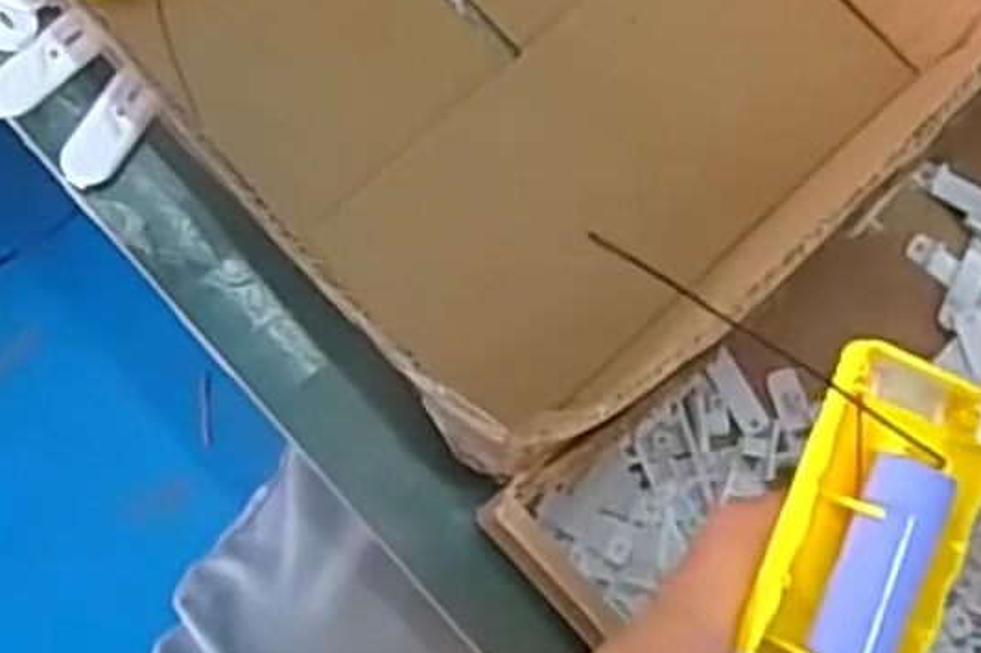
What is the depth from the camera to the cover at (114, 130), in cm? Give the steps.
Edges: (144, 82), (70, 185)
Real span parallel to the image plane ≈ 4.5 cm
Apparent span = √((144 − 70)² + (185 − 82)²) = 127 px
Focal length ≈ 1230 px
Depth = focal length × real span / apparent span = 1230 × 4.5 / 127 = 43.6 cm
